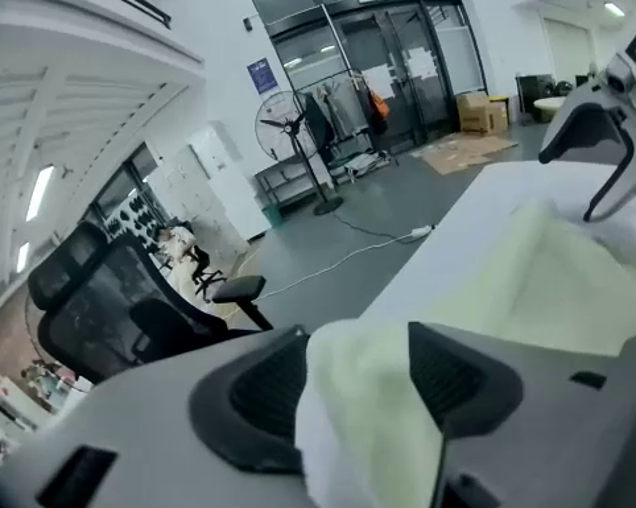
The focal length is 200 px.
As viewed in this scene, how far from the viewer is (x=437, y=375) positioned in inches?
2.71

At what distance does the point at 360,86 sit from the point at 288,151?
4.966 feet

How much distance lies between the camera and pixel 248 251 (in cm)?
291.2

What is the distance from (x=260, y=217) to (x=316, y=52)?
2575 mm

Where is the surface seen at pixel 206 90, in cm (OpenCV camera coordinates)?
(-166.7, -219.2, 212.3)

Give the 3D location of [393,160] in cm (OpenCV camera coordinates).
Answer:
(111.5, -141.3, 262.8)

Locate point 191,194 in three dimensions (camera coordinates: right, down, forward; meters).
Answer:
(-1.792, -0.782, 2.561)

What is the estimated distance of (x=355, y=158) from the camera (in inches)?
111.47

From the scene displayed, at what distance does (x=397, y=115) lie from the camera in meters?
2.58

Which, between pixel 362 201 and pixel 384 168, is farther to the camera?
pixel 384 168

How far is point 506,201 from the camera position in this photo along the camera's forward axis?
7.84 inches

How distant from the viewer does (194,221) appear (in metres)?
2.74

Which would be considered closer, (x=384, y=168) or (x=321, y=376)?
(x=321, y=376)

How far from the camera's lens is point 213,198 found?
2618 millimetres

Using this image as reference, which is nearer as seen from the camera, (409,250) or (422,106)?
(409,250)

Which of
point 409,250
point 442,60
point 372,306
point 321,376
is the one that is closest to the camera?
point 321,376

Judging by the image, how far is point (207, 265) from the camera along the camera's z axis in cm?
275.3

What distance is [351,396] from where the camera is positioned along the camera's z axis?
14.5cm

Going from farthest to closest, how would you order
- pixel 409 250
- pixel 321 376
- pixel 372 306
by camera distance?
pixel 409 250 > pixel 372 306 > pixel 321 376

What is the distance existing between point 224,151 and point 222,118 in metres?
0.55

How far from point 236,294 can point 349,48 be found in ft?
11.64

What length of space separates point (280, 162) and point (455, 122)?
317.2 cm

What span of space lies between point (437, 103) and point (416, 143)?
2.736ft
